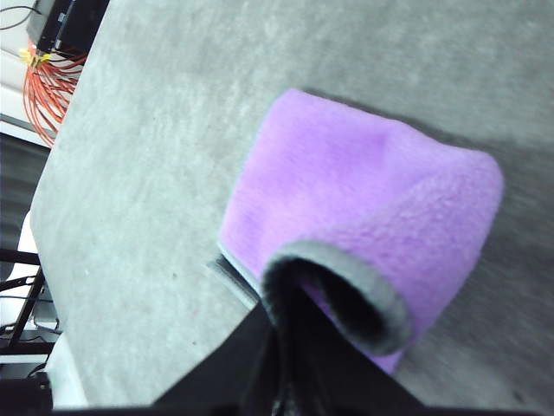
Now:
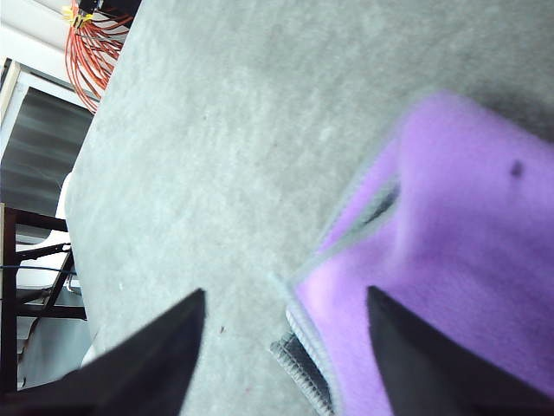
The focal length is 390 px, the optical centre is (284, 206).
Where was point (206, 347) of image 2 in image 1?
[162, 294]
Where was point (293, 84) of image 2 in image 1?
[219, 80]
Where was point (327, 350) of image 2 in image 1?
[245, 254]
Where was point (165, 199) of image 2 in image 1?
[124, 190]
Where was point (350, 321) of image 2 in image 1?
[259, 230]
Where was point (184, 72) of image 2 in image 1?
[136, 85]
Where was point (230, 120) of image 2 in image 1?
[174, 115]
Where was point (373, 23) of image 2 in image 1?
[271, 28]
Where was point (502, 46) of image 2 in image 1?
[345, 32]
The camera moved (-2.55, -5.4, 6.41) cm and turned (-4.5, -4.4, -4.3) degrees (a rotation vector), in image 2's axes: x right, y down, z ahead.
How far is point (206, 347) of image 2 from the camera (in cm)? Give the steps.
Same point in image 1: (162, 294)
Lens distortion: small
Without the rotation = (162, 294) rotated by (4.5, 4.4, 4.3) degrees = (191, 253)
Shift in y = 253 - 347 = -94 px
Pixels from centre = 253 - 206 = 47 px
Depth = (focal length × move down - pixels from centre × move ahead) / shift = (390 × (-5.4) - 47 × 6.41) / (-94) = (-2106 - 301.27) / (-94) = -2407.27 / (-94) = 25.6 cm
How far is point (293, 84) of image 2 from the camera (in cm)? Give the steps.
Same point in image 1: (219, 80)
Lens distortion: small
Without the rotation = (219, 80) rotated by (4.5, 4.4, 4.3) degrees = (259, 43)
Shift in y = 43 - 84 = -41 px
Pixels from centre = 43 - 206 = -163 px
Depth = (focal length × move down - pixels from centre × move ahead) / shift = (390 × (-5.4) - (-163) × 6.41) / (-41) = (-2106 - (-1044.83)) / (-41) = -1061.17 / (-41) = 25.9 cm
